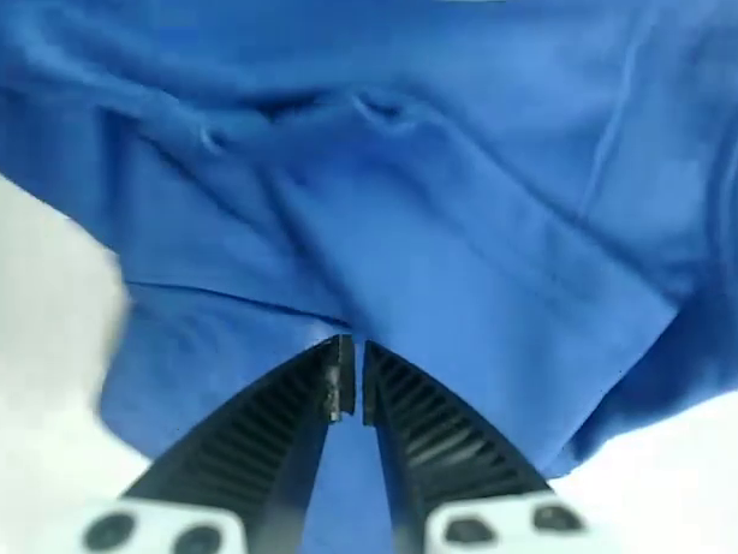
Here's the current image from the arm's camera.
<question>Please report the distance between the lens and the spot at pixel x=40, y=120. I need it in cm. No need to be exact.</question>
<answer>13 cm</answer>
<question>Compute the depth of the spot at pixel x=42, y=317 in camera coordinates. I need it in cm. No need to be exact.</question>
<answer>15 cm</answer>
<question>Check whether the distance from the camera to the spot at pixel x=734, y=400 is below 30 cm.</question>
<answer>yes</answer>
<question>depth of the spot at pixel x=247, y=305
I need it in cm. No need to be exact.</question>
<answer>15 cm</answer>
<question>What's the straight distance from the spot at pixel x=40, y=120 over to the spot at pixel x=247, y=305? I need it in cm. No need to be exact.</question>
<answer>7 cm</answer>
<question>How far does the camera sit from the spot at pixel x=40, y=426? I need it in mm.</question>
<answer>164 mm</answer>
